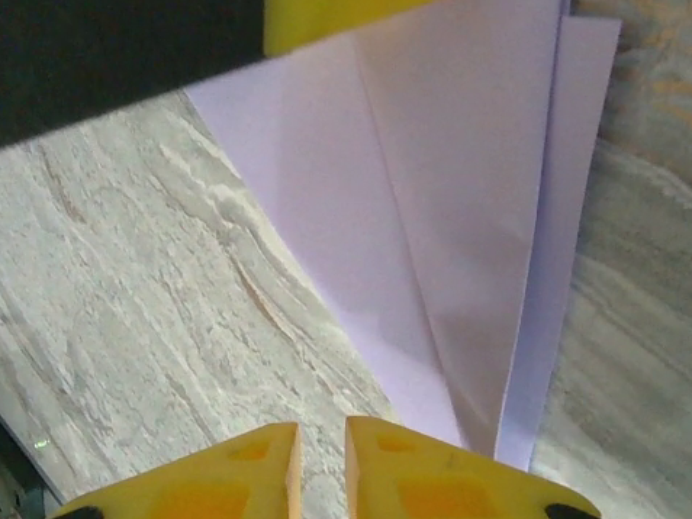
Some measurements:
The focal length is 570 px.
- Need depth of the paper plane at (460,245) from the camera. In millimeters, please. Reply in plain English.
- Relative to the camera, the paper plane at (460,245) sits at a depth of 99 millimeters.
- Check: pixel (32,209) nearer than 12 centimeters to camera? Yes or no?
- No
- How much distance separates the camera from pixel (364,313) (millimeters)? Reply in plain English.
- The depth of pixel (364,313) is 119 millimeters.
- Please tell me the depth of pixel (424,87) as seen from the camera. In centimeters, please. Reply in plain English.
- Relative to the camera, pixel (424,87) sits at a depth of 9.5 centimeters.
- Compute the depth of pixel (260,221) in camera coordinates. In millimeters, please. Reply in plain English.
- Relative to the camera, pixel (260,221) sits at a depth of 131 millimeters.
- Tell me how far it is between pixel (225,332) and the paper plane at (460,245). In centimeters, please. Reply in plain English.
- The direct distance between pixel (225,332) and the paper plane at (460,245) works out to 7.8 centimeters.
